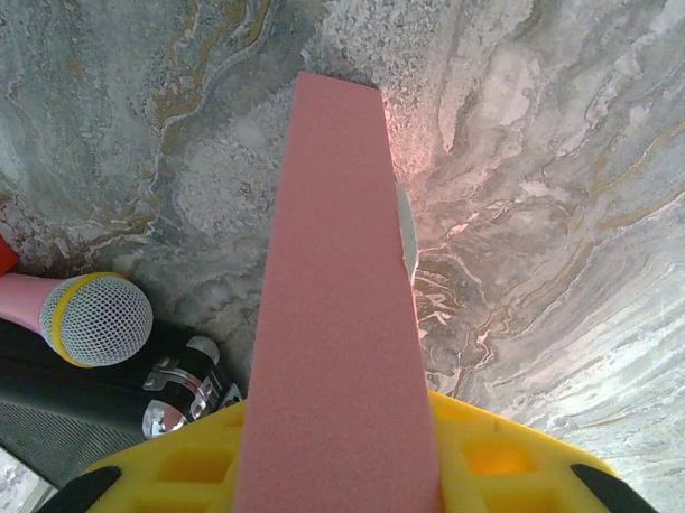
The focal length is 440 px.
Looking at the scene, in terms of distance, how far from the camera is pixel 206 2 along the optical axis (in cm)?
13.8

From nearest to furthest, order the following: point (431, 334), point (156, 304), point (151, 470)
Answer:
point (151, 470) < point (431, 334) < point (156, 304)

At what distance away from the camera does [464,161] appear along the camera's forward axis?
15.2 centimetres

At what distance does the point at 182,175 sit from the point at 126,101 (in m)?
0.04

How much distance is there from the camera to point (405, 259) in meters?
0.09

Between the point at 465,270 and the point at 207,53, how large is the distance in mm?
129

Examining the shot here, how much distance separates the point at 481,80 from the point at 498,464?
0.11 m

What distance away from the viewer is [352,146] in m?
0.12

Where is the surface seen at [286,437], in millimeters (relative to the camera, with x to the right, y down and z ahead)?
(-8, 26, 62)

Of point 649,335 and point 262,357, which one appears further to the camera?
point 649,335

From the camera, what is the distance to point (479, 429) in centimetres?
7.5

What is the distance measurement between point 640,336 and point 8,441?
410 millimetres

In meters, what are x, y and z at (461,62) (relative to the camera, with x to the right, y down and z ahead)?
(0.036, -0.059, 0.131)

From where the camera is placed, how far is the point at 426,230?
176 millimetres

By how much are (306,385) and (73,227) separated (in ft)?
0.73

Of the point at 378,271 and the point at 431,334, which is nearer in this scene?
the point at 378,271

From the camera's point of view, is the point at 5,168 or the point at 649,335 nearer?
the point at 649,335

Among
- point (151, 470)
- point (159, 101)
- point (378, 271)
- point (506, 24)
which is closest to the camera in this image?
point (151, 470)

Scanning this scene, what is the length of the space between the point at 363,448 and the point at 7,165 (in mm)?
243

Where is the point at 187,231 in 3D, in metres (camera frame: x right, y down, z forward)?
(-0.076, -0.012, 0.214)

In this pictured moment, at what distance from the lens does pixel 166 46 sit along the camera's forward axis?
0.499ft

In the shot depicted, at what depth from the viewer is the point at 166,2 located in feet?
0.47

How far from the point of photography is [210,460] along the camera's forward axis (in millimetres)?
73
